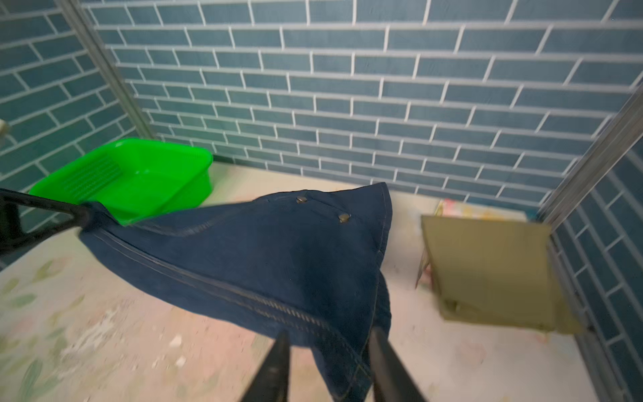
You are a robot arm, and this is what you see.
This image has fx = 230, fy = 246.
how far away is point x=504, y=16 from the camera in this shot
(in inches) Maybe 14.3 in.
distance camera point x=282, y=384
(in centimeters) It's 7.6 cm away.
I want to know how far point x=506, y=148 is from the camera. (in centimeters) That's 49.3 cm.
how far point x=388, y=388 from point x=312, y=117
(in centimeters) Best guess: 58.4 cm.
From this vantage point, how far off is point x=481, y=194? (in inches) 22.9 in.
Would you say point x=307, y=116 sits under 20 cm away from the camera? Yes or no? no
